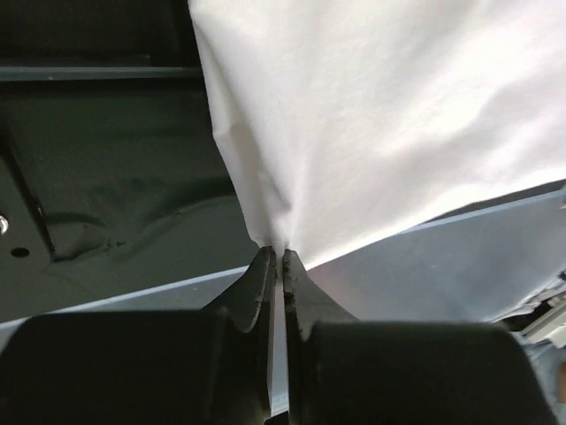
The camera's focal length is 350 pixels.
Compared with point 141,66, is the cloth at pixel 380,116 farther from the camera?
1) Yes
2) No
1
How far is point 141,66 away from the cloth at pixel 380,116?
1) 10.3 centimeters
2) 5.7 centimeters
1
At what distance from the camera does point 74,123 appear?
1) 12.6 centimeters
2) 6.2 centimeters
1
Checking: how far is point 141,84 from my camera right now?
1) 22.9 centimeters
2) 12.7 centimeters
2
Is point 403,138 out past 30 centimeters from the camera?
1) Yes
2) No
2
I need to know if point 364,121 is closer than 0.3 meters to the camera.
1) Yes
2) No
1
